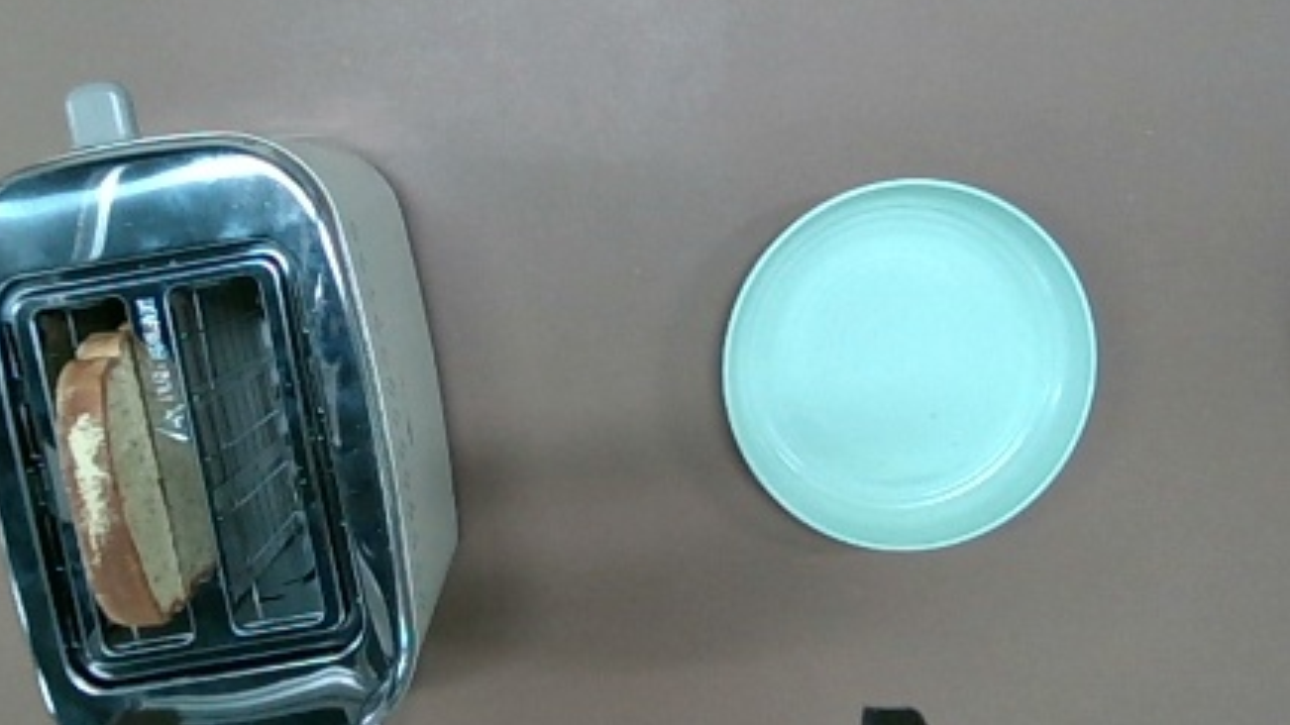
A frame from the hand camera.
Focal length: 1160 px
please estimate depth for the toaster
(A) 7.2 inches
(B) 17.1 inches
(C) 11.1 inches
B
Confirm or deny: the pale green plate is wider than 20 inches.
(A) No
(B) Yes
A
Estimate the distance from the camera to the pale green plate.
(A) 14.0 inches
(B) 42.6 inches
(C) 24.4 inches
C
What is the Euclidean distance between the toaster at <254, 268> and the pale green plate at <908, 358>?
(A) 2.9 inches
(B) 1.4 inches
(C) 6.4 inches
(D) 13.9 inches
D
